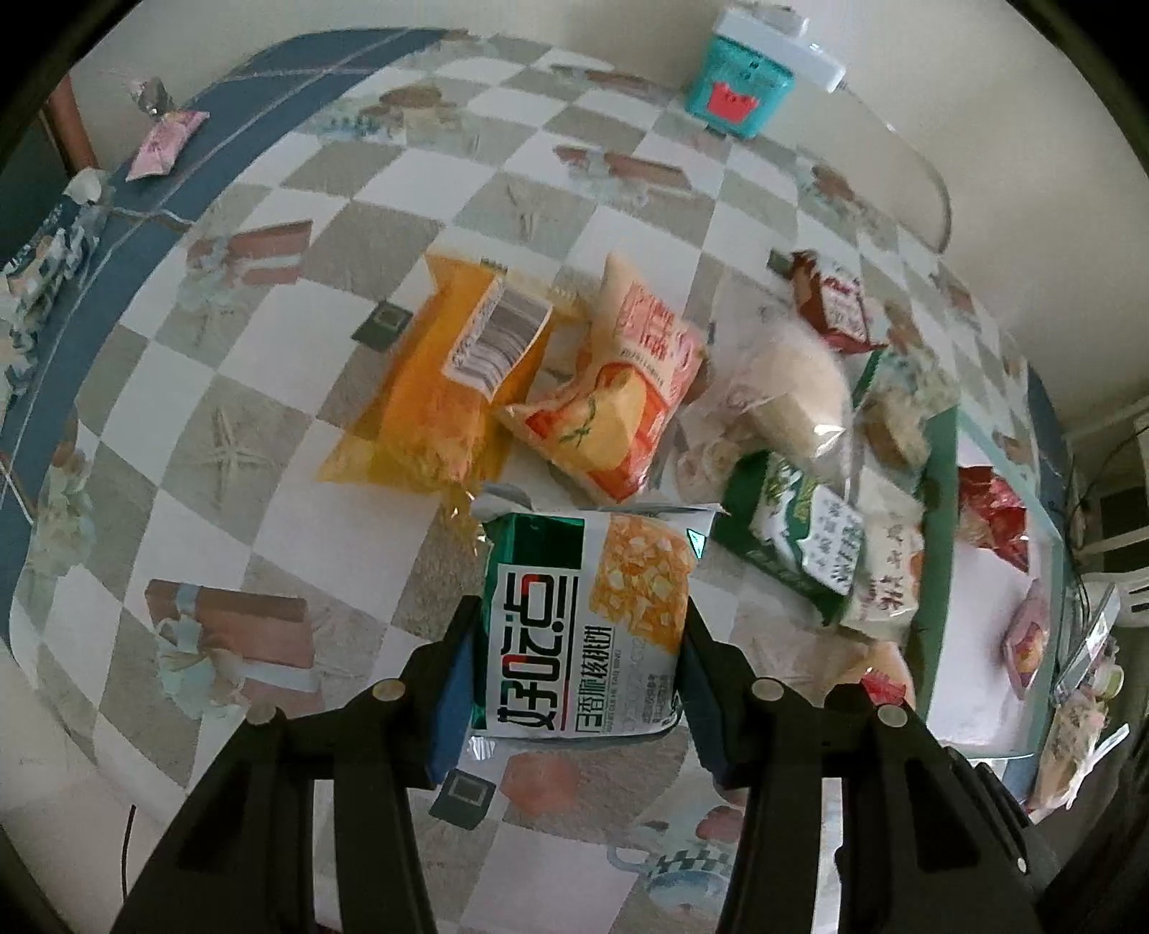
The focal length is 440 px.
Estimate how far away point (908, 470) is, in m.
0.210
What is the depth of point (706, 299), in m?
0.217
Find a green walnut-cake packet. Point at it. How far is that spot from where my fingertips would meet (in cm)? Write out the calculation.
Where the fingertips would meet: pixel (571, 609), depth ≈ 13.1 cm
Green walnut-cake packet: pixel (586, 618), depth ≈ 9.7 cm
Forward = object depth - fingertip depth = 9.7 - 13.1 = -3.4 cm
Right of the fingertips ≈ 0.3 cm
Down from the fingertips ≈ -0.6 cm
Straight-line distance = sqrt(forward^2 + right^2 + down^2) = sqrt((-3.4)^2 + 0.3^2 + (-0.6)^2) = 3.5 cm
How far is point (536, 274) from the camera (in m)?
0.198
